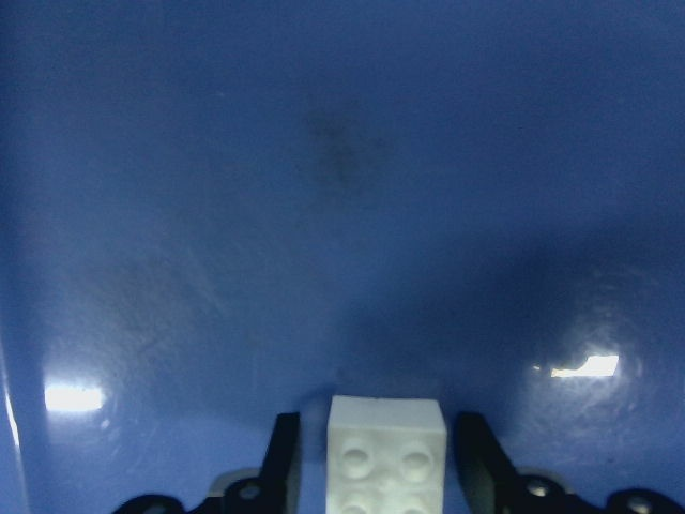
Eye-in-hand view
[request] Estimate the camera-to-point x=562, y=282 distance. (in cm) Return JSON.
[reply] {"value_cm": 14.4}
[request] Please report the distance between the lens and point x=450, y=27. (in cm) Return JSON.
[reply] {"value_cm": 13.6}
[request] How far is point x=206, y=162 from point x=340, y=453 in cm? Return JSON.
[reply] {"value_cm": 9.1}
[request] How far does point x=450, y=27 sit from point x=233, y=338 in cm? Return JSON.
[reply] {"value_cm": 11.0}
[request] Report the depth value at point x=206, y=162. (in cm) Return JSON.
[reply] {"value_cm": 14.6}
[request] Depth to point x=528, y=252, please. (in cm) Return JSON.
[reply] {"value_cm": 14.3}
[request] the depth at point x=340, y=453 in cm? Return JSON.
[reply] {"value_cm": 13.3}
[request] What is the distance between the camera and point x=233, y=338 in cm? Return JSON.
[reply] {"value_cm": 15.3}
